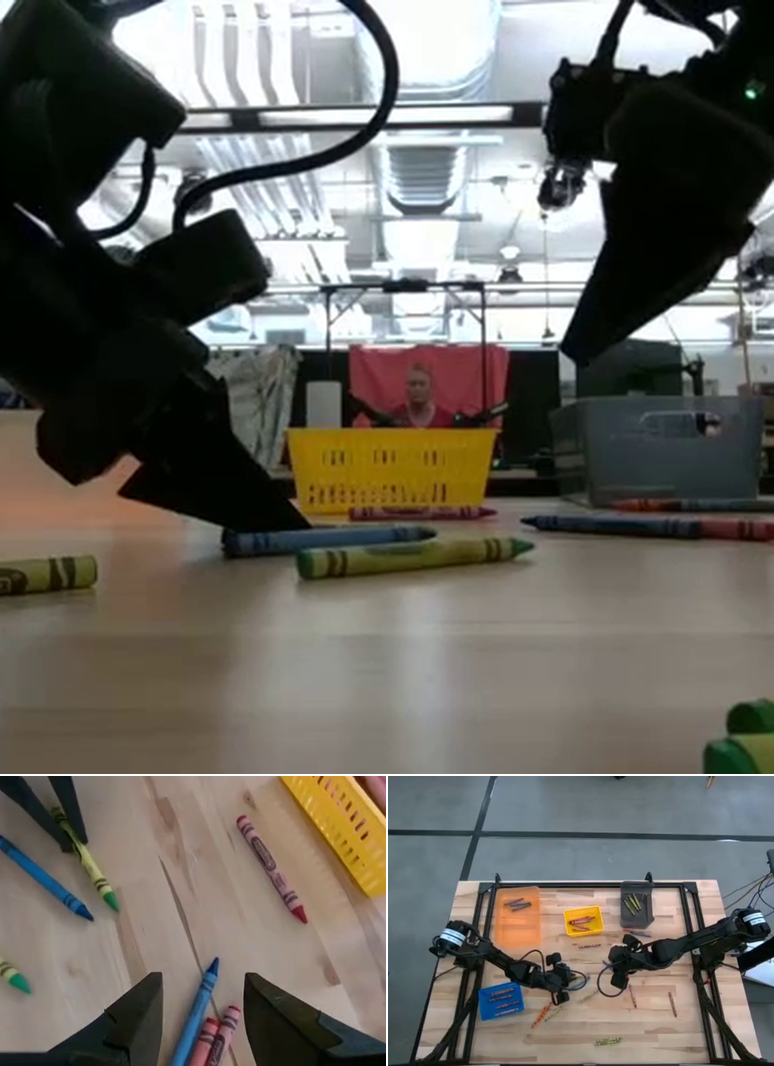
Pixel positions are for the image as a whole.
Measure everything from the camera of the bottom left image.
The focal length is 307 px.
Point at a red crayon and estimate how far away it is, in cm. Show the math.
Position in the image: (271, 864)
Opposite edges: (238, 817), (305, 924)
Apparent size = √((305 − 238)² + (924 − 817)²) = 126 px
Physical size ≈ 9.3 cm
Distance = focal length × physical size / apparent size = 307 × 9.3 / 126 = 22.7 cm
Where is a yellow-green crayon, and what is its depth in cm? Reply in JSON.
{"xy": [84, 860], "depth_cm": 21.1}
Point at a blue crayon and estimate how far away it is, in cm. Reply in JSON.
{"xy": [191, 1020], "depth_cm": 18.3}
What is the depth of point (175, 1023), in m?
0.188
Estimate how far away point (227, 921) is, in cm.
21.0
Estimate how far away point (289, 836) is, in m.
0.233
